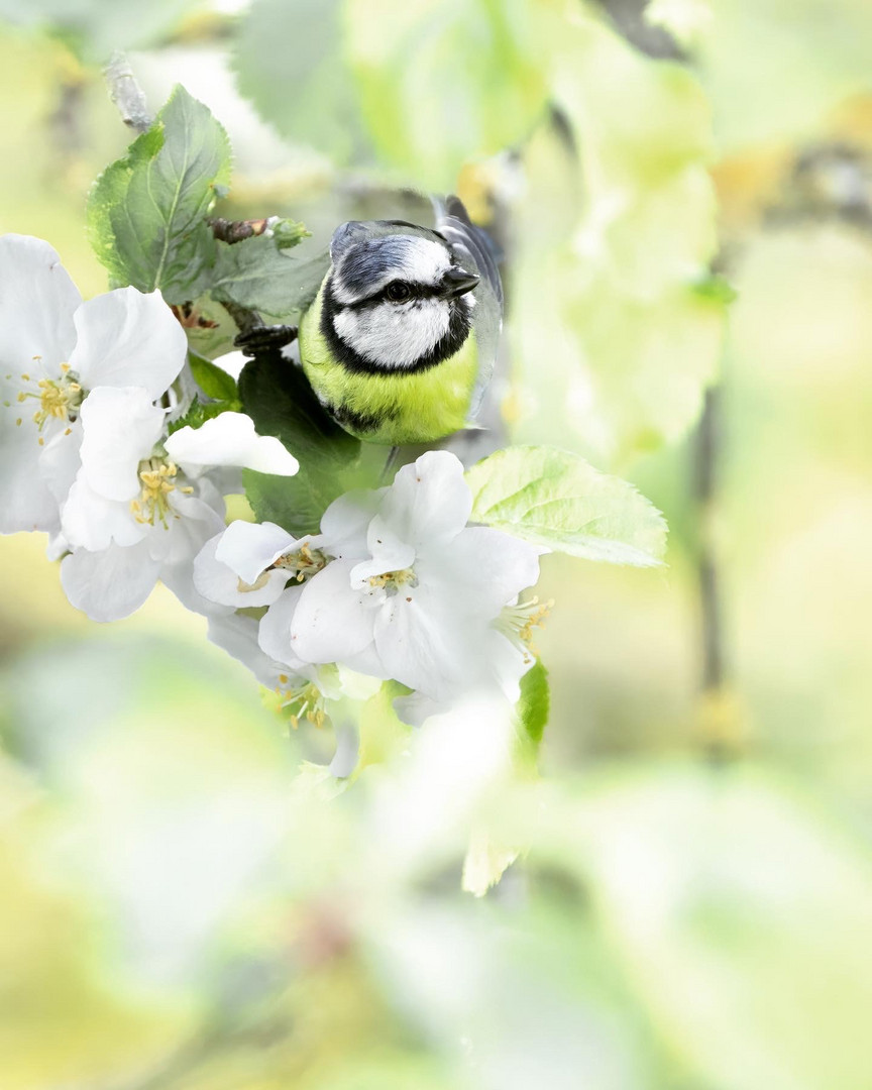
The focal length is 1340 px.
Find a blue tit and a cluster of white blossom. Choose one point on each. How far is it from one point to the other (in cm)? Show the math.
Blue tit: at (405, 328), depth ≈ 31.5 cm
Cluster of white blossom: at (380, 590), depth ≈ 24.3 cm
Gap in the image plane ≈ 6.0 cm
Depth gap = 31.5 - 24.3 = 7.2 cm
Straight-line distance = sqrt(gap in the image plane^2 + depth gap^2) = sqrt(6.0^2 + 7.2^2) = 9.4 cm
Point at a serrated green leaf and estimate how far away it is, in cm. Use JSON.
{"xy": [164, 202], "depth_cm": 24.1}
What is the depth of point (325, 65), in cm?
41.9
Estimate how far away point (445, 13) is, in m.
0.39
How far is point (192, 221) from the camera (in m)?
0.24
